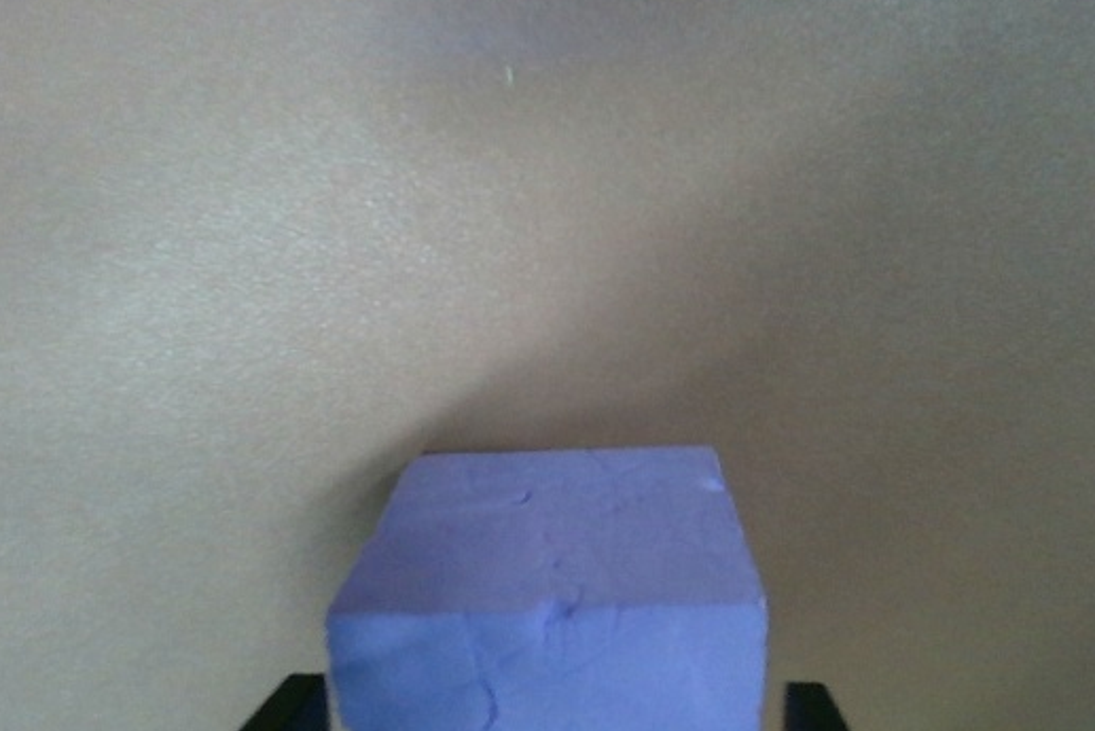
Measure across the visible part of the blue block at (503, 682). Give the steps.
Real size ≈ 5.9 cm
Edges: (335, 682), (761, 682)
Size in pixels = 761 - 335 = 426 px
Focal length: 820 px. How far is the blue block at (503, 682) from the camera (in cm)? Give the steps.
Distance = focal length · real size / size in pixels = 820 · 5.9 / 426 = 11.4 cm
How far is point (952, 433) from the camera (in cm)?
16.7
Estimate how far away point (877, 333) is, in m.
0.16
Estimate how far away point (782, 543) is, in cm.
17.3
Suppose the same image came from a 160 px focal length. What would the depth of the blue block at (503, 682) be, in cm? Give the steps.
Distance = focal length · real size / size in pixels = 160 · 5.9 / 426 = 2.2 cm
